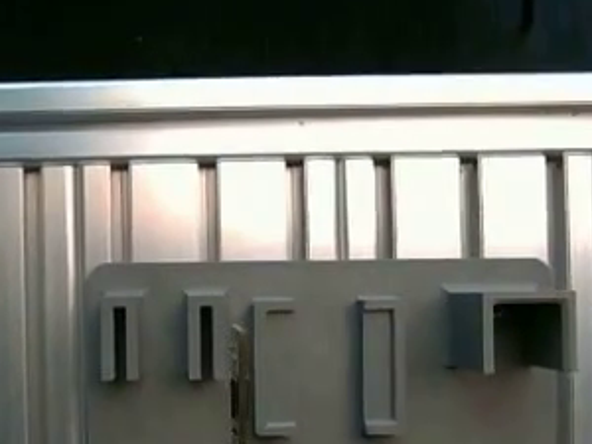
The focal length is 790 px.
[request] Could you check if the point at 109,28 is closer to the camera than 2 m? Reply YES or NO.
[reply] YES
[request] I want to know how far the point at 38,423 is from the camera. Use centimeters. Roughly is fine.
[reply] 33 cm
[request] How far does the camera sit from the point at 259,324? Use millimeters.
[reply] 330 mm
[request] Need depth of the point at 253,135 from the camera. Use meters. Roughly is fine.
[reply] 0.35 m
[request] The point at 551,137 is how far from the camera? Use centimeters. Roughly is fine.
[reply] 37 cm
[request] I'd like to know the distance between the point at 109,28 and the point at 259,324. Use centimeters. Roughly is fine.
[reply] 90 cm
